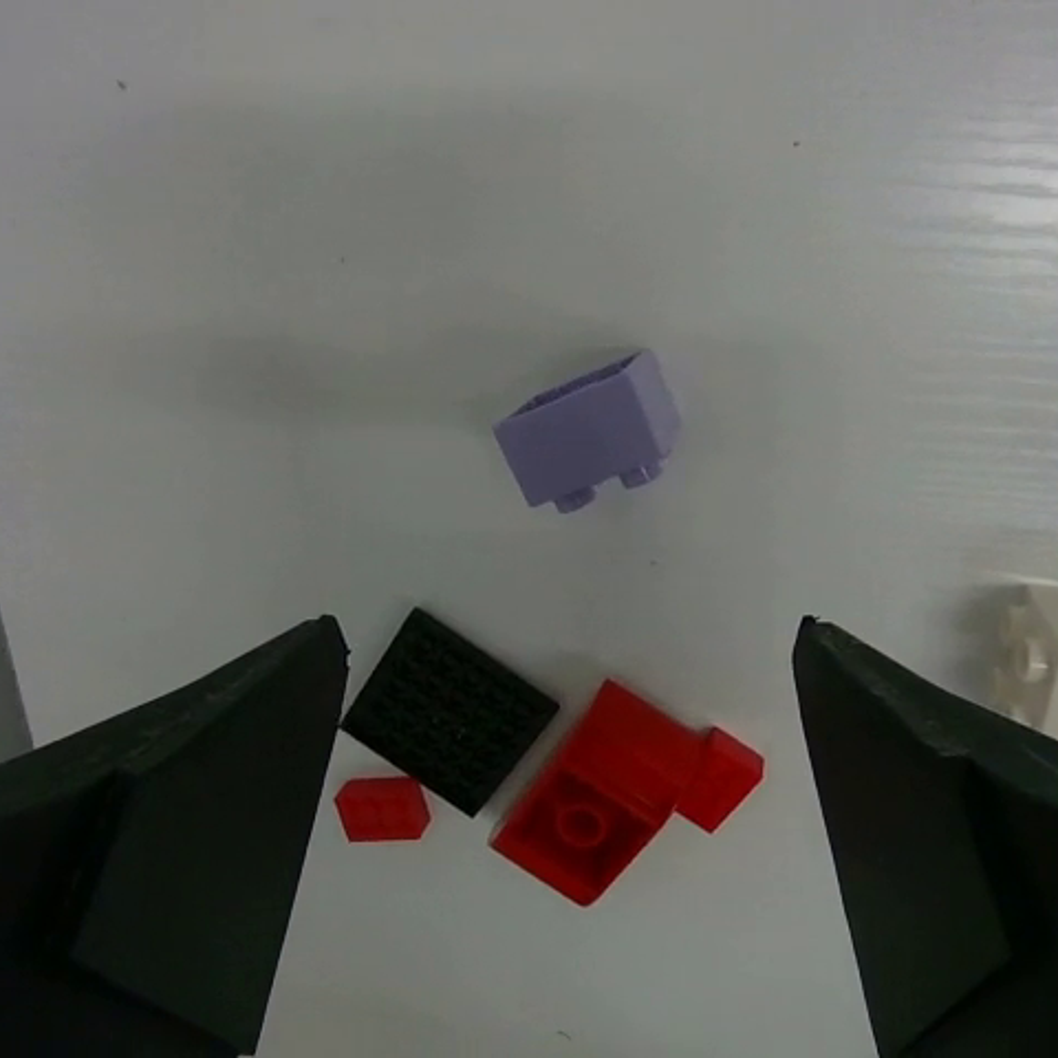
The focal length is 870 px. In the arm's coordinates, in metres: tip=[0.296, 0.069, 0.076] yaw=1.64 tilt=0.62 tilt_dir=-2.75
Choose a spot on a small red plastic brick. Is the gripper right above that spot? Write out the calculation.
Small red plastic brick: pixel (380, 810)
Where the gripper would land: (637, 526)
Offset right in the image ≈ -0.075 m
Offset up in the image ≈ -0.091 m
Image right, in the arm's axes = (cos(yaw), sin(yaw)) = (cos(1.64), sin(1.64)) = (-0.069, 0.998)
Image up, in the arm's axes = (-sin(yaw), cos(yaw)) = (-0.998, -0.069)
Move = offset right × image right + offset up × image up = -0.075 × (-0.069, 0.998) + (-0.091) × (-0.998, -0.069) = (0.096, -0.069) m
New position = tip + move = (0.296, 0.069) + (0.096, -0.069) = (0.392, 0.000) m
Distance to move = √(0.096² + (-0.069)²) = 0.118 m
Lined up (within 0.02 m)? 0.118 ≥ 0.02, so no
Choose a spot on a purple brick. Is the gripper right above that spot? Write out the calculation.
Purple brick: pixel (609, 424)
Where the gripper would land: (637, 526)
Offset right in the image ≈ 0.000 m
Offset up in the image ≈ 0.030 m
Image right, in the arm's axes = (cos(yaw), sin(yaw)) = (cos(1.64), sin(1.64)) = (-0.069, 0.998)
Image up, in the arm's axes = (-sin(yaw), cos(yaw)) = (-0.998, -0.069)
Move = offset right × image right + offset up × image up = 0.000 × (-0.069, 0.998) + 0.030 × (-0.998, -0.069) = (-0.030, -0.002) m
New position = tip + move = (0.296, 0.069) + (-0.030, -0.002) = (0.266, 0.067) m
Distance to move = √((-0.030)² + (-0.002)²) = 0.030 m
Lined up (within 0.02 m)? 0.030 ≥ 0.02, so no
